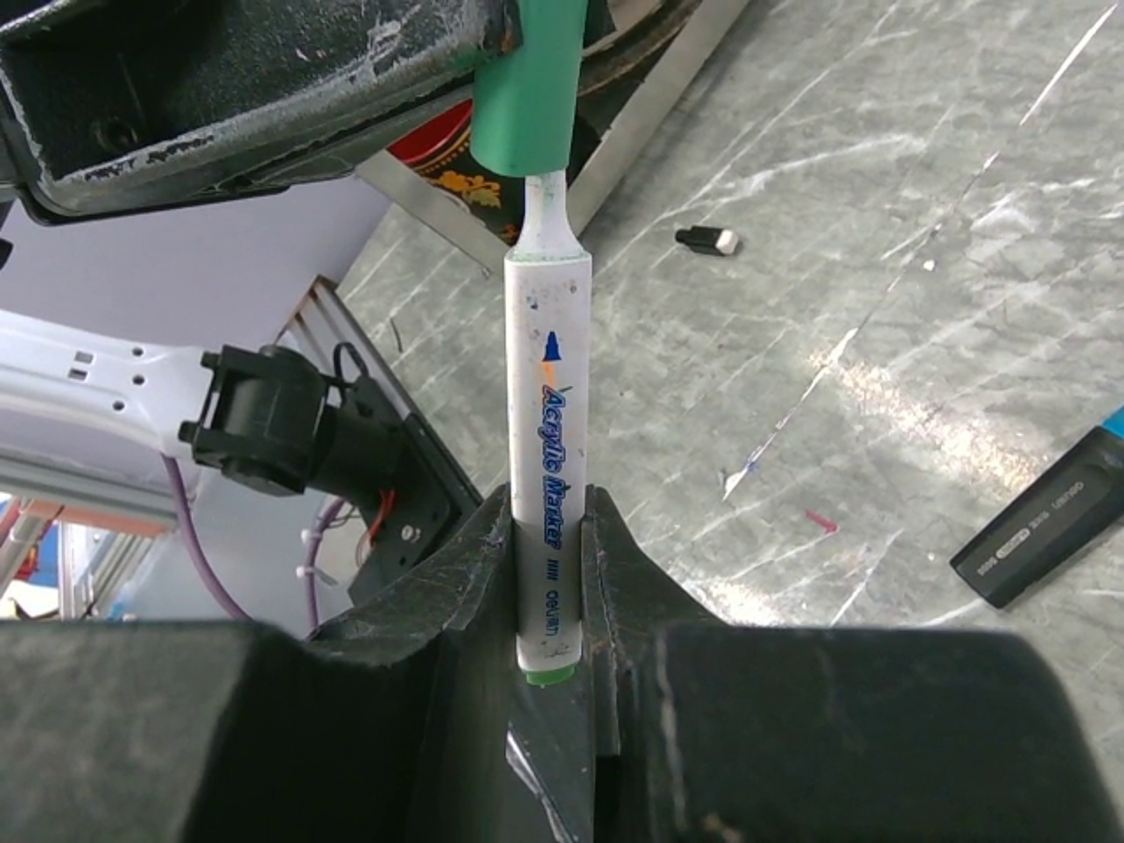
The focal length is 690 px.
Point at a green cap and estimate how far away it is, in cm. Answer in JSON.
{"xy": [524, 95], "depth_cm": 7.9}
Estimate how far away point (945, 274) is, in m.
0.32
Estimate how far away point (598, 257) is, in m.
0.47
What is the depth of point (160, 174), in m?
0.10
